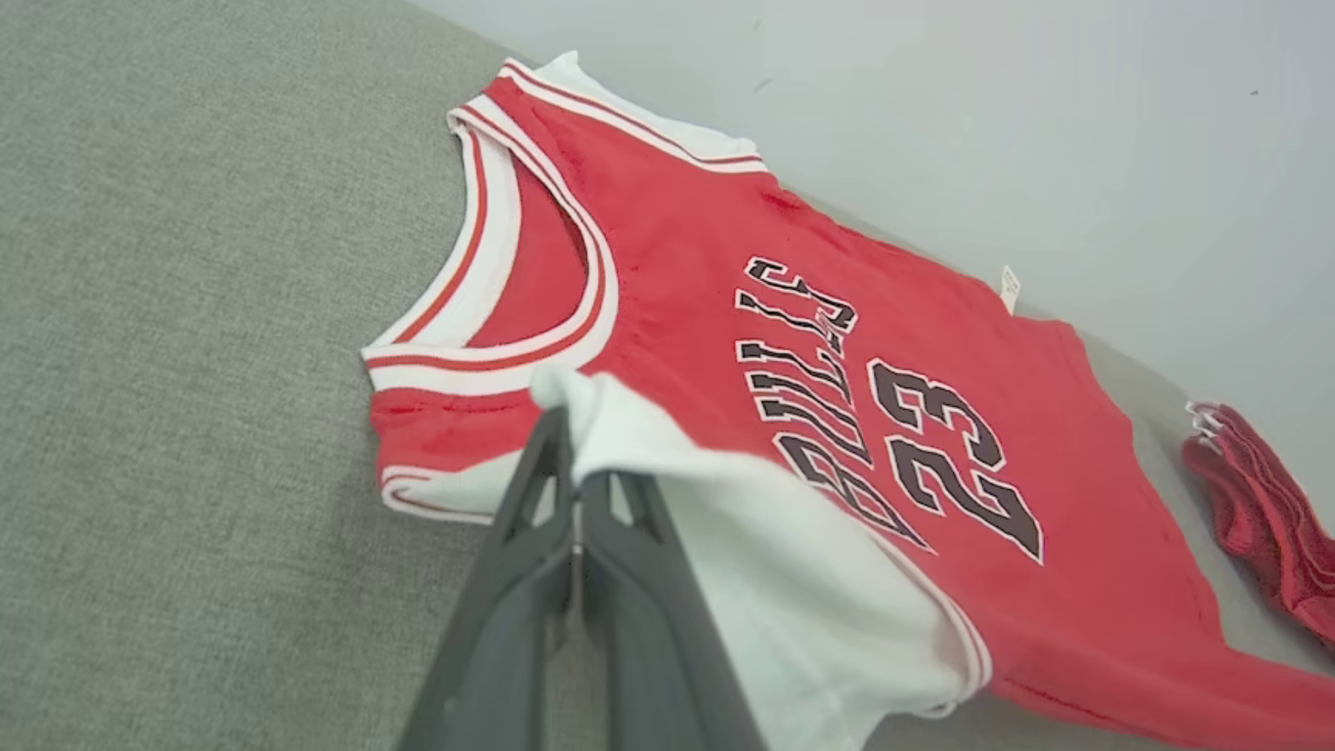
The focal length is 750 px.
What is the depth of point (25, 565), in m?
0.156
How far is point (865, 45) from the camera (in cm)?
57.8
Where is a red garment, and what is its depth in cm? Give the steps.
Location: (1311, 571)
Edges: (1266, 593), (1330, 538)
Span in the image = sqrt((1330 - 1266)^2 + (593 - 538)^2) = 84 px
Physical span: about 4.5 cm
Depth = focal length * physical span / span in the image = 750 * 4.5 / 84 = 40.2 cm
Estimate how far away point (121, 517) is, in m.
0.169
